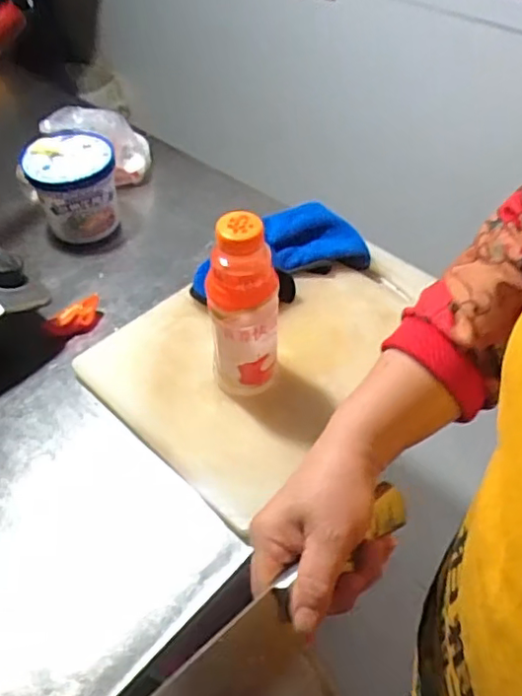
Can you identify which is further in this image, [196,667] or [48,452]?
[48,452]

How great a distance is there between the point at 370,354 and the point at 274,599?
13.64 inches

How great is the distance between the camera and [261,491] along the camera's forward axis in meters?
0.548

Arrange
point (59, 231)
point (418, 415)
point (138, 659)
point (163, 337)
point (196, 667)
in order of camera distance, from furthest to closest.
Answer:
1. point (59, 231)
2. point (163, 337)
3. point (138, 659)
4. point (418, 415)
5. point (196, 667)

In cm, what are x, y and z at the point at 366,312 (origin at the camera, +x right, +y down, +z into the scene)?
(12.6, -4.3, 70.7)

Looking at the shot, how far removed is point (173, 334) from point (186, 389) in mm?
81

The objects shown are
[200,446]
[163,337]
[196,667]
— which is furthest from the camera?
[163,337]

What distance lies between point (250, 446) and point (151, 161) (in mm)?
540

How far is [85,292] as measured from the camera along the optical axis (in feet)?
2.465

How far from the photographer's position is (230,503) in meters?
0.541

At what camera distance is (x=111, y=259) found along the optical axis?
795 millimetres

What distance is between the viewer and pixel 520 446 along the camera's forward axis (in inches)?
9.59

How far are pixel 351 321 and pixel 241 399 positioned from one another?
0.173 m

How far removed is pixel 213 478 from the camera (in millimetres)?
558

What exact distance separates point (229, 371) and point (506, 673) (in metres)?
0.381

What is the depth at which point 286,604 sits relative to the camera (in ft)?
1.169

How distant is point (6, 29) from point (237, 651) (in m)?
0.760

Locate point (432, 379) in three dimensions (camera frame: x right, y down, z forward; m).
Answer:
(0.113, 0.020, 0.392)

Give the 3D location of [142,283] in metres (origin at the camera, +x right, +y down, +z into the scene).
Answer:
(-0.151, -0.083, 0.759)

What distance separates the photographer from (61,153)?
0.770 m

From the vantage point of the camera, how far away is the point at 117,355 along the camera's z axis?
25.79 inches

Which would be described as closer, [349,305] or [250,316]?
[250,316]

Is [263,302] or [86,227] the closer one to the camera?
[263,302]
